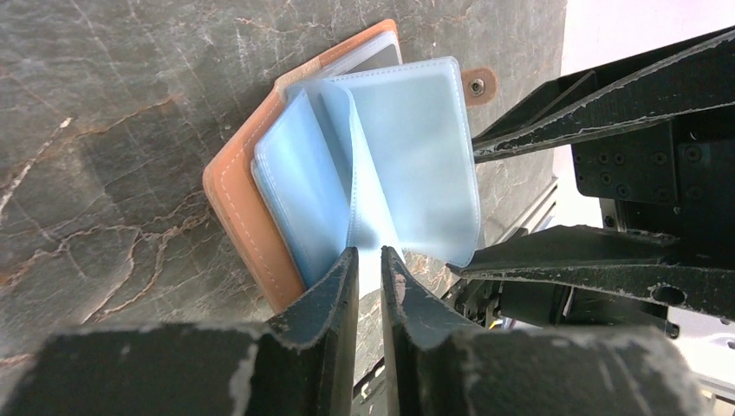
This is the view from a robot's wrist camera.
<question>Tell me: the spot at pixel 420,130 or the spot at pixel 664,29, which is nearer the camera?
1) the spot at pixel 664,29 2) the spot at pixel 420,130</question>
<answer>2) the spot at pixel 420,130</answer>
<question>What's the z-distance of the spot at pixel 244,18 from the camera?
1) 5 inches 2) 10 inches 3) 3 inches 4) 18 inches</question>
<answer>1) 5 inches</answer>
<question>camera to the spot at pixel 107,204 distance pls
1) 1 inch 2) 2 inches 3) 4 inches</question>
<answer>3) 4 inches</answer>
